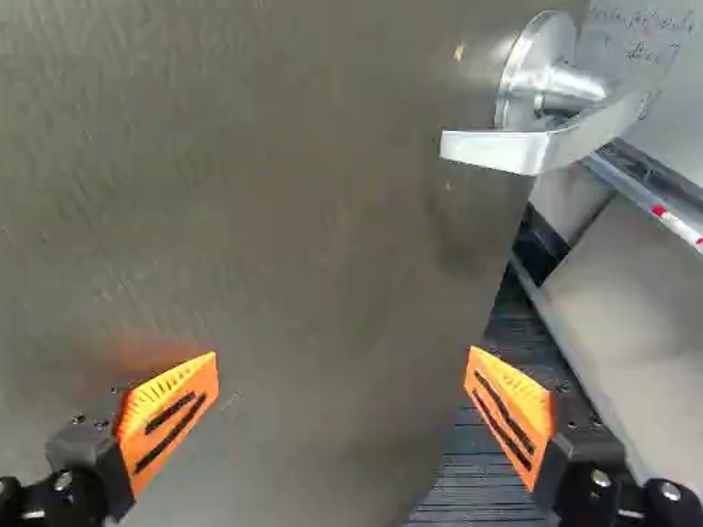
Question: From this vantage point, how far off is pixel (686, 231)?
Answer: 63 centimeters

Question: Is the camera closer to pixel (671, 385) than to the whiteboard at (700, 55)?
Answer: no

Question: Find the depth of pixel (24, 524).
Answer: 9 centimeters

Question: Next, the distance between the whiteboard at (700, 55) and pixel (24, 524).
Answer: 105 centimeters

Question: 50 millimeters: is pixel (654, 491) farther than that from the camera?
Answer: yes

